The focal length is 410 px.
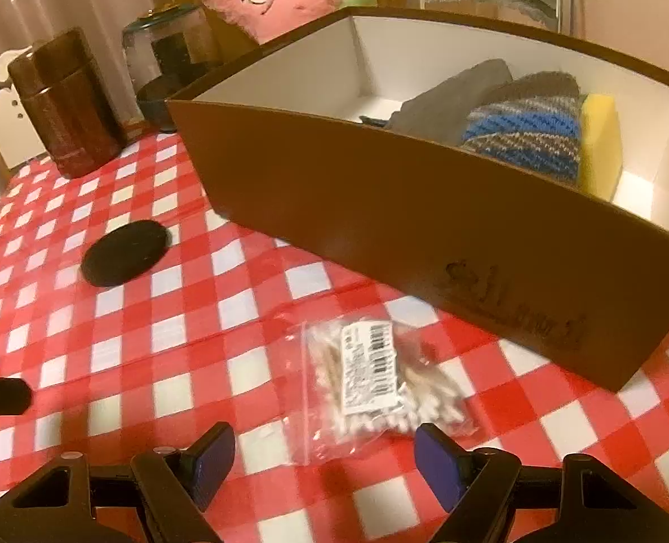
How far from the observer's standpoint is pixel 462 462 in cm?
9.3

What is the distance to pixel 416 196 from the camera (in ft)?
0.665

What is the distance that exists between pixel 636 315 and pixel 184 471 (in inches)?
7.50

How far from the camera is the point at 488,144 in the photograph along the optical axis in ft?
0.866

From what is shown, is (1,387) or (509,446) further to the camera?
(509,446)

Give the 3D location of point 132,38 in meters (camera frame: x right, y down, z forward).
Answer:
(-0.233, -0.286, 0.405)

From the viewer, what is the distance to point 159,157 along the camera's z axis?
0.462 m

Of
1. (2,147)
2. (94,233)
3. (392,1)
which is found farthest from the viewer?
(2,147)

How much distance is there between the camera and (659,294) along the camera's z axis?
5.54 inches

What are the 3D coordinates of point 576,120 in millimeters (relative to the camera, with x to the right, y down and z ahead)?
(156, -104, 230)

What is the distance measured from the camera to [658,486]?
0.511ft

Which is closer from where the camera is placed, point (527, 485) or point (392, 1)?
point (527, 485)

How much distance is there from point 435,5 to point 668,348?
477 millimetres

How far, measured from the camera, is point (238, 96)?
0.325 metres

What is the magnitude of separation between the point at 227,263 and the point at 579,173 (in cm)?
26.5

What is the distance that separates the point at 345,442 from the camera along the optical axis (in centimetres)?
21.0

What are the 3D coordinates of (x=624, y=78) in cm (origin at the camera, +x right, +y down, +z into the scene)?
(24.2, -17.4, 26.7)

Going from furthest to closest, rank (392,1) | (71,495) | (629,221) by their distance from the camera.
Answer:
(392,1) → (629,221) → (71,495)

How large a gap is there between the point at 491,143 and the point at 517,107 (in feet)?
0.111

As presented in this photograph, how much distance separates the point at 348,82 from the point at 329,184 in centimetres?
25.6

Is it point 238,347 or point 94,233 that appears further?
point 94,233

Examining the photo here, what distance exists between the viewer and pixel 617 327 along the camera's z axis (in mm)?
169

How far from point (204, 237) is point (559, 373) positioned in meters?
0.287
